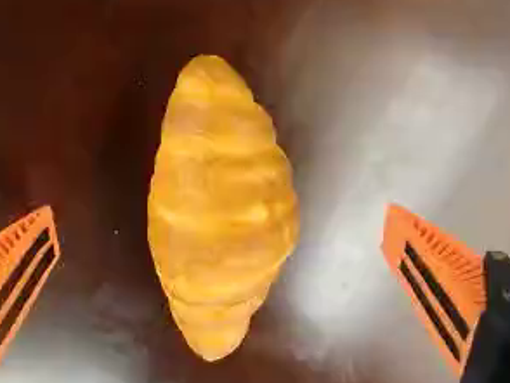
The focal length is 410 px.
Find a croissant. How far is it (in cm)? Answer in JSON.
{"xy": [224, 207], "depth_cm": 16.3}
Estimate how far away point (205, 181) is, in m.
0.16
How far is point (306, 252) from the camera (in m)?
0.23
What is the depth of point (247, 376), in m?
0.24
